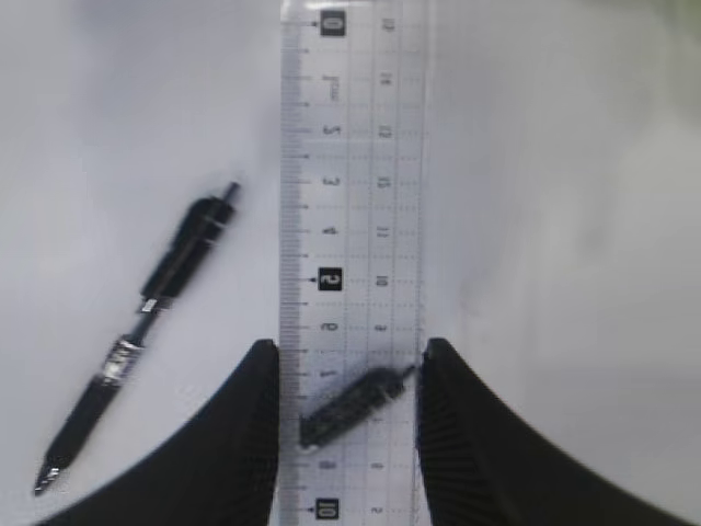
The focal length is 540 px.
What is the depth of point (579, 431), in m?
0.244
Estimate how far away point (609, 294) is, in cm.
24.0
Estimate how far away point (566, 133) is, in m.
0.233
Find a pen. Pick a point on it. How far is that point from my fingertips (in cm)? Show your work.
Where the fingertips would meet: at (347, 355), depth ≈ 12.1 cm
Pen: at (144, 330), depth ≈ 21.5 cm
Ahead = object depth - fingertip depth = 21.5 - 12.1 = 9.4 cm
Right of the fingertips ≈ -8.2 cm
Down from the fingertips ≈ 1.0 cm
Total distance = √(ahead² + right² + down²) = √(9.4² + (-8.2)² + 1.0²) = 12.5 cm
